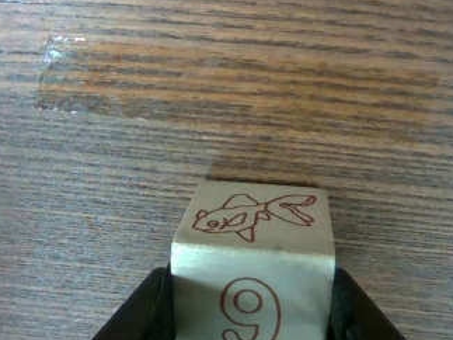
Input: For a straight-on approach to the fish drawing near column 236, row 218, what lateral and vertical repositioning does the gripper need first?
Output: Left: 0.3 centimeters / up: 1.5 centimeters.
